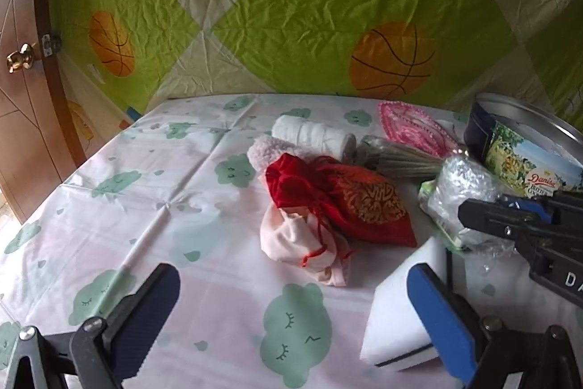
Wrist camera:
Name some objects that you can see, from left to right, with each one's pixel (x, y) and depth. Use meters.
- fluffy pink cloth: [266, 149]; 0.231 m
- light pink drawstring pouch: [296, 236]; 0.166 m
- white cloth roll: [322, 139]; 0.247 m
- red drawstring pouch: [359, 202]; 0.192 m
- white sponge: [396, 338]; 0.108 m
- pink lace fabric: [405, 123]; 0.268 m

